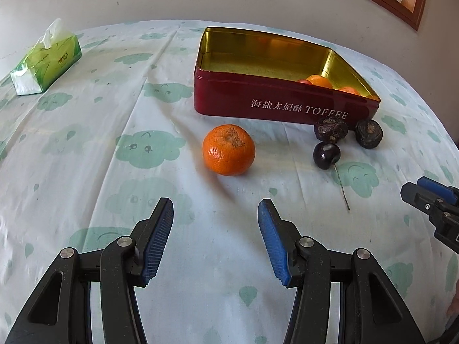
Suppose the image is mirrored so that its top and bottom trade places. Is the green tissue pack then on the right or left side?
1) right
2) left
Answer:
2)
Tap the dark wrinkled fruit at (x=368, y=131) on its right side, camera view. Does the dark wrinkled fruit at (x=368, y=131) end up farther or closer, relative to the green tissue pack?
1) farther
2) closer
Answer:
2)
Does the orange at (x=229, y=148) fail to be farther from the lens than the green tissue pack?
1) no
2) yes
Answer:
2)
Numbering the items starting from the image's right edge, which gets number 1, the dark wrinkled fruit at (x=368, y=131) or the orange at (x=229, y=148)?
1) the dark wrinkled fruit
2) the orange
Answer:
1)
